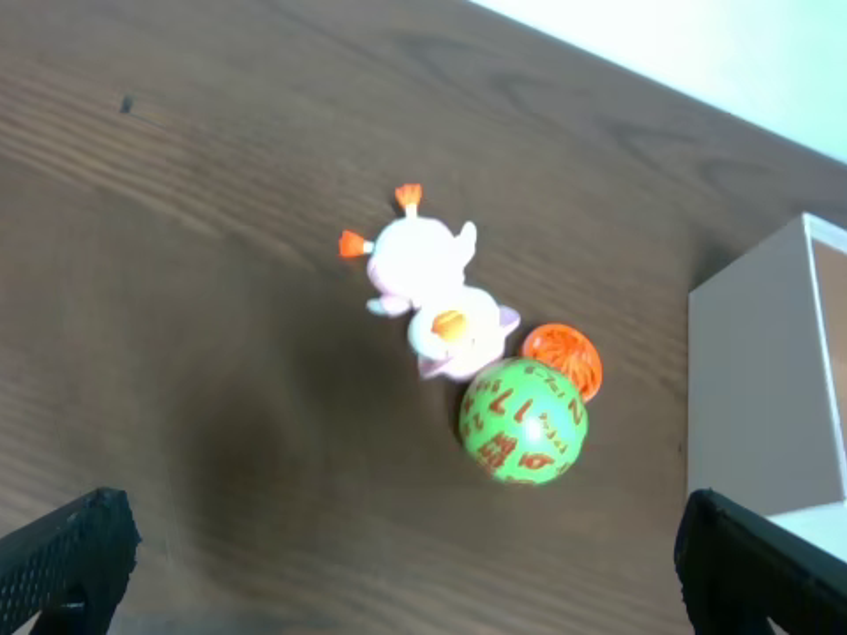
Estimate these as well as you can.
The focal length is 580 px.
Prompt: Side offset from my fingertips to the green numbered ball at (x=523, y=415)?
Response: Roughly 6.1 cm to the right.

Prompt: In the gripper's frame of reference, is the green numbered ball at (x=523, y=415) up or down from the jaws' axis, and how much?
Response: It's 9.0 cm down.

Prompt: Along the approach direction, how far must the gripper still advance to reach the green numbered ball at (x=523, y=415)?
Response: Looks like 15.5 cm.

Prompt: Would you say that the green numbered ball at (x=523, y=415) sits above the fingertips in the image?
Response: Yes.

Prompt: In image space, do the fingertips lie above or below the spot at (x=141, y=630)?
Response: In the picture, the fingertips are above the spot at (x=141, y=630).

